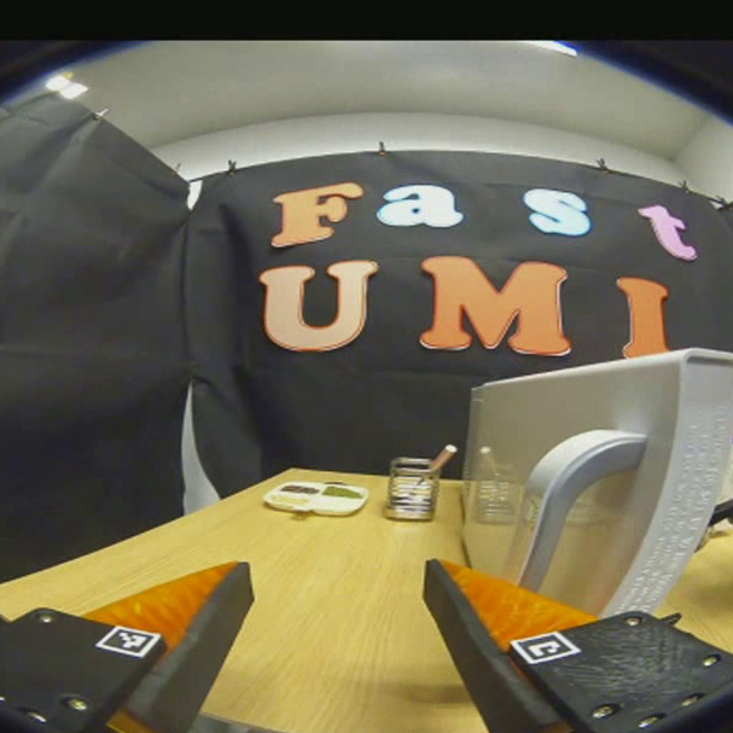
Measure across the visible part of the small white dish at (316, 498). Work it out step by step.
Real span ≈ 17.1 cm
Edges: (263, 497), (367, 500)
Span in pixels = sqrt((367 - 263)^2 + (500 - 497)^2) = 104 px
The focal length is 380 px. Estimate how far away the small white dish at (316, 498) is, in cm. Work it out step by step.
Distance = focal length * real span / span in pixels = 380 * 17.1 / 104 = 62.5 cm
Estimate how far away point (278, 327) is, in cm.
103.8
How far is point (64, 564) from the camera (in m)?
0.319
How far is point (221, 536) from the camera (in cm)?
47.0
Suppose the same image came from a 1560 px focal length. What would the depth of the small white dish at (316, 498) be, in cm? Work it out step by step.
Distance = focal length * real span / span in pixels = 1560 * 17.1 / 104 = 256.5 cm
